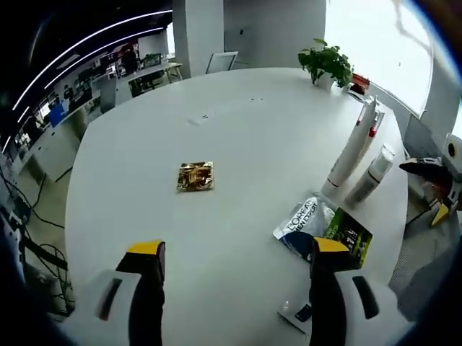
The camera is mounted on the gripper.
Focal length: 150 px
Can the hand, opened 3 cm, get around the small gold packet?
Answer:
no
distance from camera to the small gold packet? Tell me briefly.
Answer:
The camera is separated from the small gold packet by 27.0 cm.
